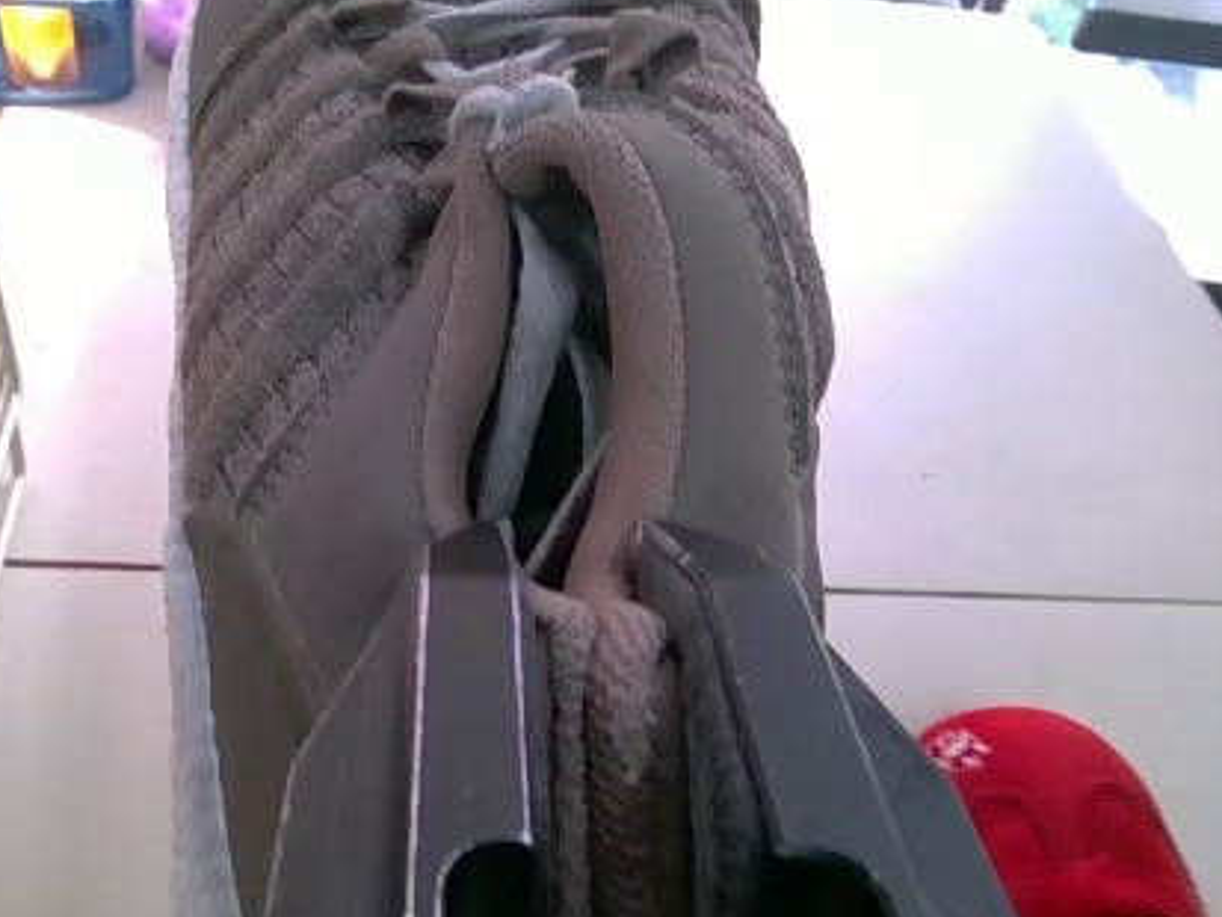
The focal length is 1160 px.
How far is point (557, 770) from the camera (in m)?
0.071
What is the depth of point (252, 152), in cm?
14.6
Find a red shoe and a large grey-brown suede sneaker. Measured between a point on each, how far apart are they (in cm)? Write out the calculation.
Red shoe: at (1066, 817), depth: about 28.7 cm
Large grey-brown suede sneaker: at (501, 276), depth: about 11.2 cm
Offset across the image: about 18.3 cm
Depth offset = 28.7 - 11.2 = 17.5 cm
Total distance = sqrt(offset across the image^2 + depth offset^2) = sqrt(18.3^2 + 17.5^2) = 25.3 cm
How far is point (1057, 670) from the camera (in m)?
0.348
